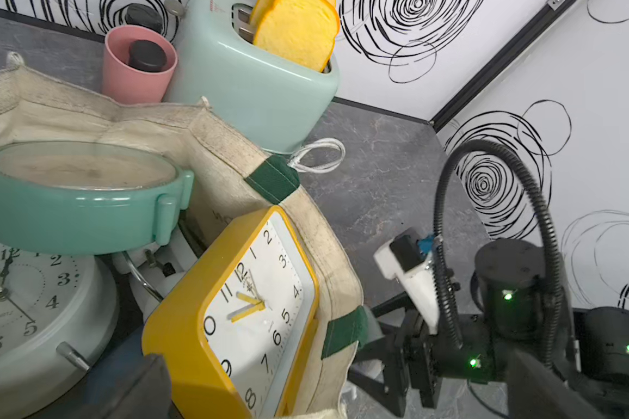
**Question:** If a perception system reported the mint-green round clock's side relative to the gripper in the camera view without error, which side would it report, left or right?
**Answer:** left

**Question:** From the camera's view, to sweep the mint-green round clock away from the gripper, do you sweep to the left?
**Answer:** yes

